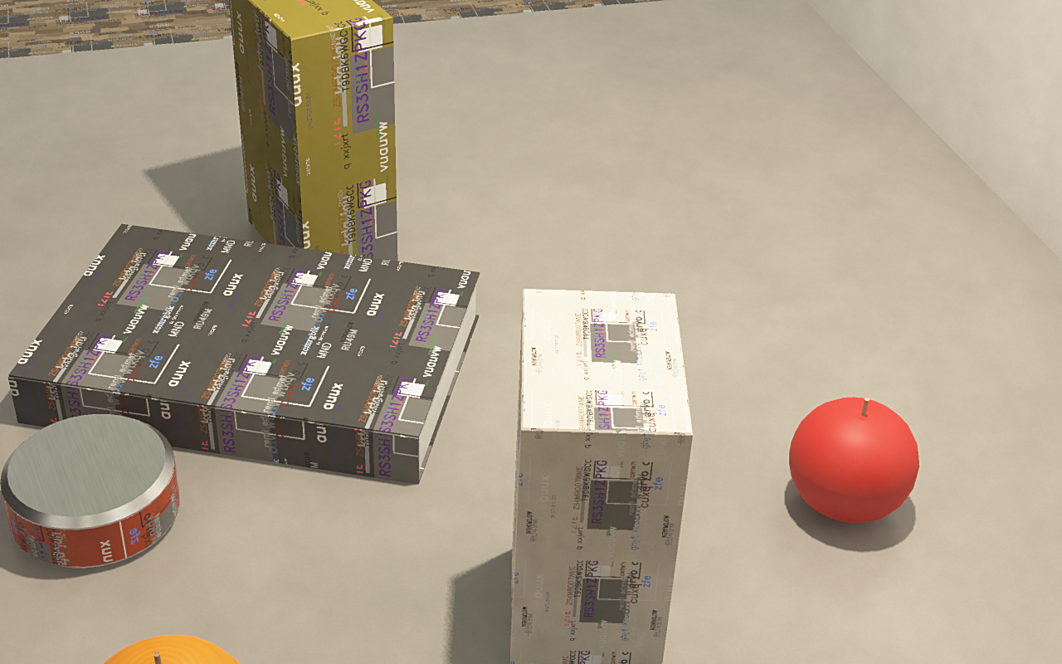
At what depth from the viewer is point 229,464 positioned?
81.3 centimetres

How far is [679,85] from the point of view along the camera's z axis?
1.183 m

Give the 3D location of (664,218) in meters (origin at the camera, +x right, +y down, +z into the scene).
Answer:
(0.091, -0.077, 1.026)

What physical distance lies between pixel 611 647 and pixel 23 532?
296 mm

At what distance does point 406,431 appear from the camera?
0.789 metres

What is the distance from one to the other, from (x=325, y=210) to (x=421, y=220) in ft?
0.359

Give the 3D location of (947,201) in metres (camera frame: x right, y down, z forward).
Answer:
(0.292, -0.092, 1.058)

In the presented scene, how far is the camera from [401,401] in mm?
809

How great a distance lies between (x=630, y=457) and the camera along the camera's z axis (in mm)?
604

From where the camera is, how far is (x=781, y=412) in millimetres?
865

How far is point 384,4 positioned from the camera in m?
3.076

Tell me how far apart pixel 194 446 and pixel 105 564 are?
95 mm

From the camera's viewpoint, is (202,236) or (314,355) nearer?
(314,355)

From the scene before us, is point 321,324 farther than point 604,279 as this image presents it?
No

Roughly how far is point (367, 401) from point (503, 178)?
0.300 metres

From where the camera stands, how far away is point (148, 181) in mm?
1040

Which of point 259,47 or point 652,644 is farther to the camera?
point 259,47
